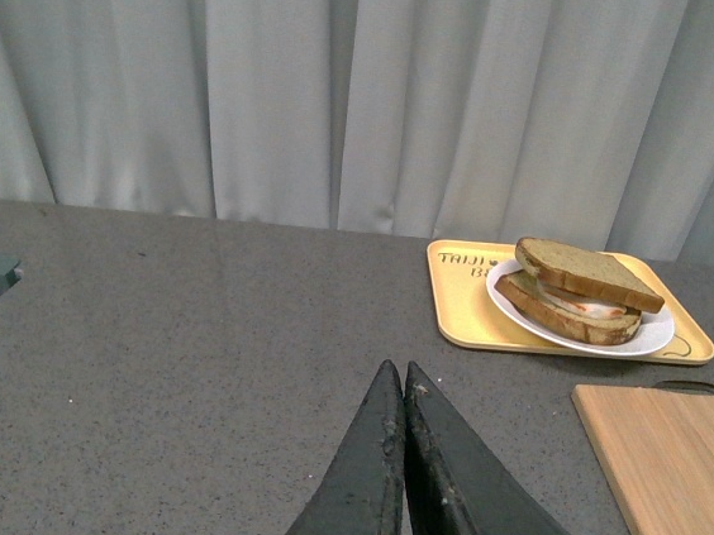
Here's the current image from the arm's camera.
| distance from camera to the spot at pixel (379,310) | 59.3 centimetres |
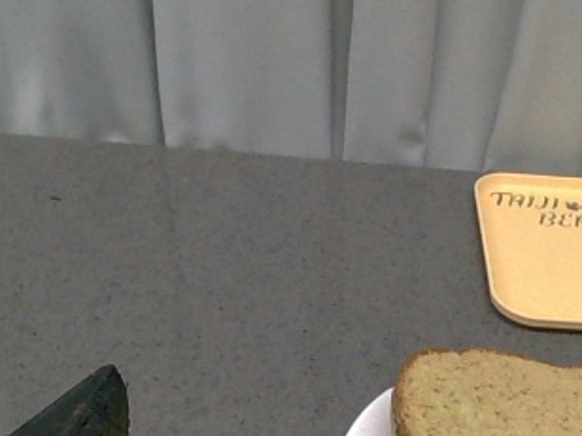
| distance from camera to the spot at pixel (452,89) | 70.2 centimetres |
